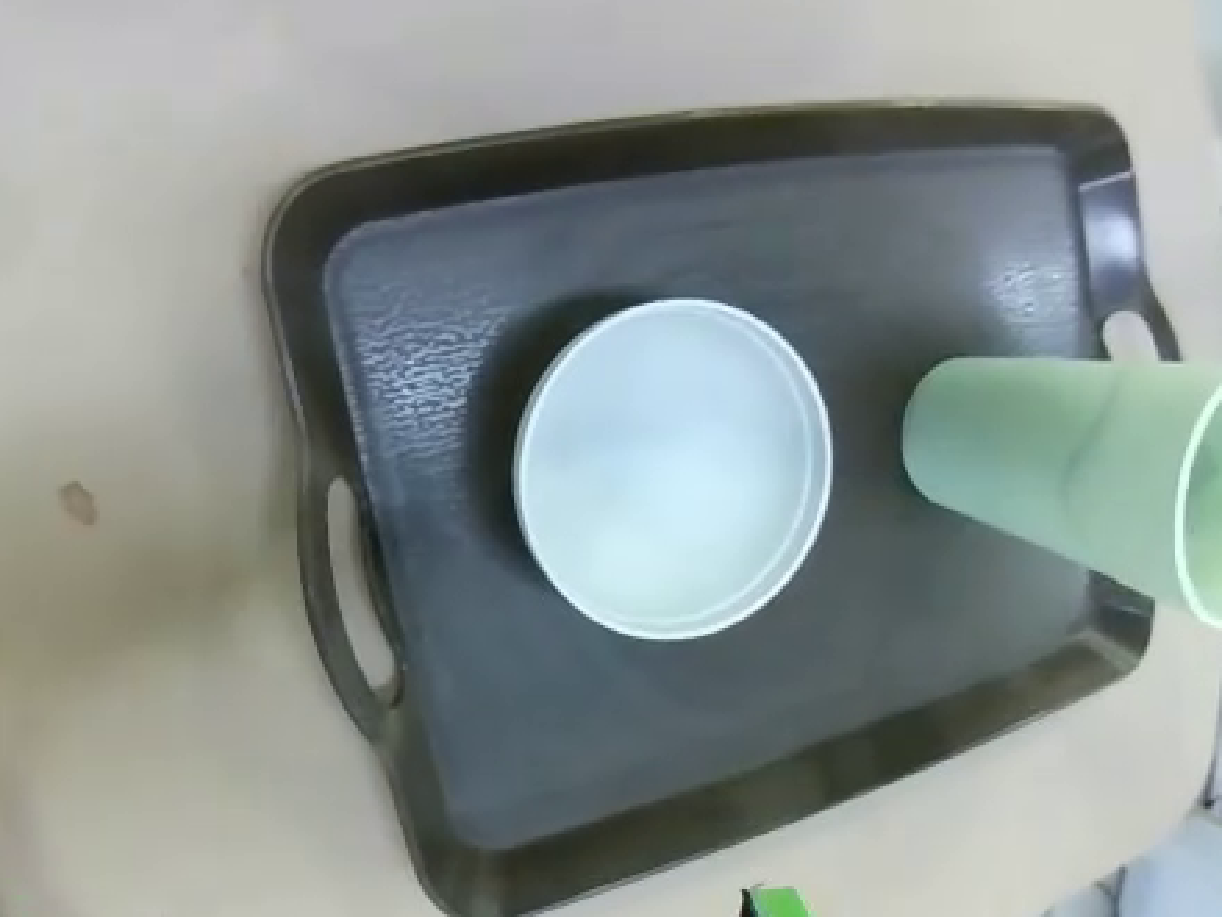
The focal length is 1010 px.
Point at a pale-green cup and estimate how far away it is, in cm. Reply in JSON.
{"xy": [1112, 482], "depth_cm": 29.3}
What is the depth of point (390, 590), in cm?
36.5
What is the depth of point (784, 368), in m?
0.334
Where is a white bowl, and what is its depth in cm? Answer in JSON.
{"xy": [670, 471], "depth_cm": 37.5}
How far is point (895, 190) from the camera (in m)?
0.385
